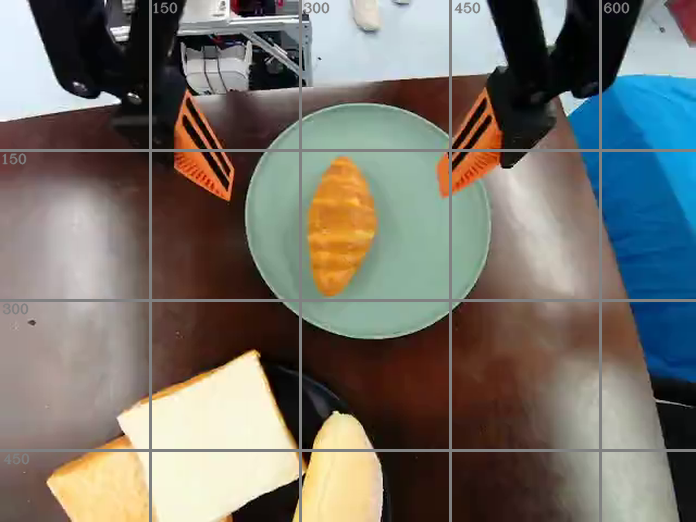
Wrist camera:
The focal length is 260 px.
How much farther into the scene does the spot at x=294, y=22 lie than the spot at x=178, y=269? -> about 321 millimeters
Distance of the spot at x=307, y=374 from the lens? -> about 250 millimeters
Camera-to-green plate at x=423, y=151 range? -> about 292 millimeters
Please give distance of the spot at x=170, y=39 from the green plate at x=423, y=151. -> about 261 millimeters
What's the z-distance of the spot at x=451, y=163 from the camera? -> about 162 millimeters
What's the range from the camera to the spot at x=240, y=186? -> about 286 millimeters
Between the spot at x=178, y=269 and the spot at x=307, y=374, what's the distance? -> about 169 millimeters
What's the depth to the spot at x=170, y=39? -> about 84 millimeters
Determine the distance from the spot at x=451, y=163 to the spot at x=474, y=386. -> about 224 millimeters
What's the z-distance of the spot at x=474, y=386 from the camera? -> about 256 millimeters
